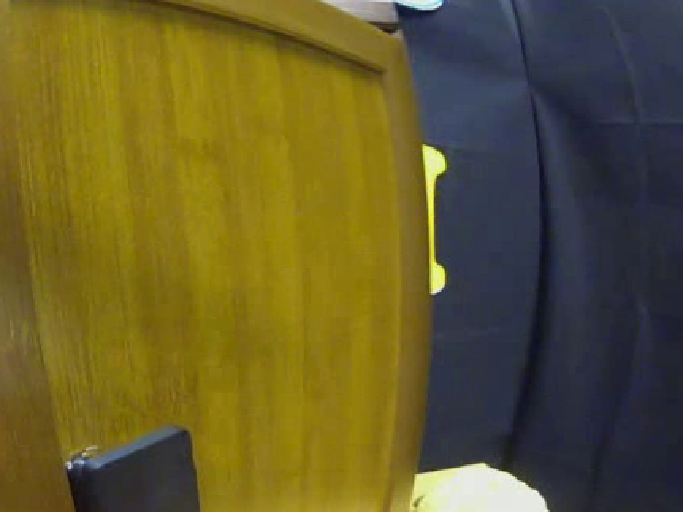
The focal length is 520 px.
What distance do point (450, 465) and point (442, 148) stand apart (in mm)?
742

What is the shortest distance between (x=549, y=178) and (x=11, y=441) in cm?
111.7

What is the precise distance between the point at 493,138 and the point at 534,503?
762 mm

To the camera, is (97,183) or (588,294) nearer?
(97,183)

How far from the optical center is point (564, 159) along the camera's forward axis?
0.99 metres

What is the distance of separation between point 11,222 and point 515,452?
1.20 meters

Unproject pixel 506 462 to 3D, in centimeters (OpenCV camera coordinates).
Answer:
(43.2, 51.5, 108.7)

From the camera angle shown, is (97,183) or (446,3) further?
(446,3)

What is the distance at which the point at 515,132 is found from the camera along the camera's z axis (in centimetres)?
102.8

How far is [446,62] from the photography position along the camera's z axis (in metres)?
0.95

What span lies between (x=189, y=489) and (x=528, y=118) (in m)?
1.12

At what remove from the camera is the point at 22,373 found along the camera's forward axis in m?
0.10

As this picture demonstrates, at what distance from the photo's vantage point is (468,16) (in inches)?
38.82

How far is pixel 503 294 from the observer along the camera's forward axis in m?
1.03

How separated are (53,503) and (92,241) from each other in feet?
0.27

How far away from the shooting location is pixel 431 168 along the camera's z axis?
0.94m

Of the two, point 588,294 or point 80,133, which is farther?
point 588,294

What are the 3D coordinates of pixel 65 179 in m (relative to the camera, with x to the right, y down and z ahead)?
(-0.070, -0.025, 0.118)

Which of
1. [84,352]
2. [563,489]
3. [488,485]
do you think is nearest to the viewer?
[84,352]

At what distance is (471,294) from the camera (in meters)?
1.00

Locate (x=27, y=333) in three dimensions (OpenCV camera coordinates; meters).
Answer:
(-0.073, 0.019, 0.101)

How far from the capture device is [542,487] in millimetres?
977

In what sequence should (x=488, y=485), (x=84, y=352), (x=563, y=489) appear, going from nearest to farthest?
(x=84, y=352)
(x=488, y=485)
(x=563, y=489)
